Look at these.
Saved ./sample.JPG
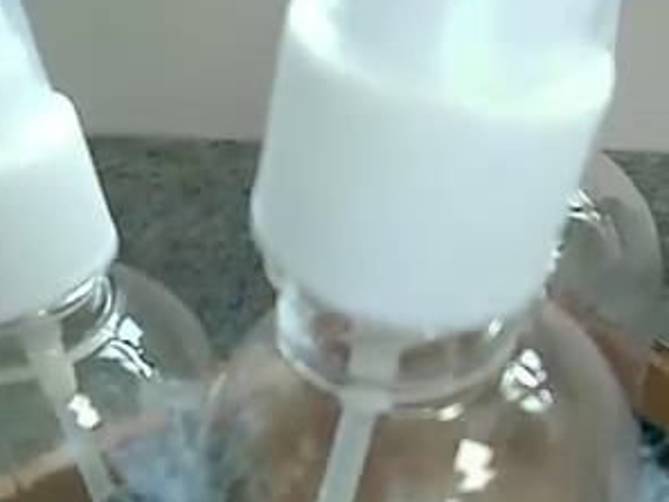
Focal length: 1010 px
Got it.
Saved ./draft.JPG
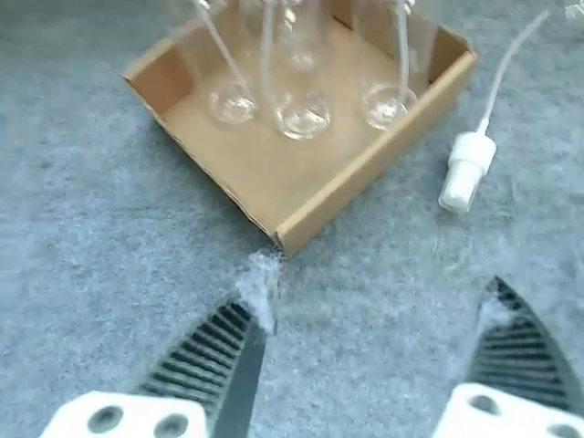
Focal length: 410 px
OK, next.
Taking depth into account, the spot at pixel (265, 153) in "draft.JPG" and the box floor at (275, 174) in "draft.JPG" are 17 mm apart.
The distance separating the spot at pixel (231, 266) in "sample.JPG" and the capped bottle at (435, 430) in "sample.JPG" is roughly 220 mm.
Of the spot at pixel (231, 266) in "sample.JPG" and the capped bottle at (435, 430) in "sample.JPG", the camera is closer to the capped bottle at (435, 430) in "sample.JPG".
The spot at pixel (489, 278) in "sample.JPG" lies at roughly 85 mm from the camera.
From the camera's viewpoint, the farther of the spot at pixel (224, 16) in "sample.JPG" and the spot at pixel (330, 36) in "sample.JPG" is the spot at pixel (224, 16) in "sample.JPG".
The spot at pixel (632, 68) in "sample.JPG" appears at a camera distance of 318 mm.
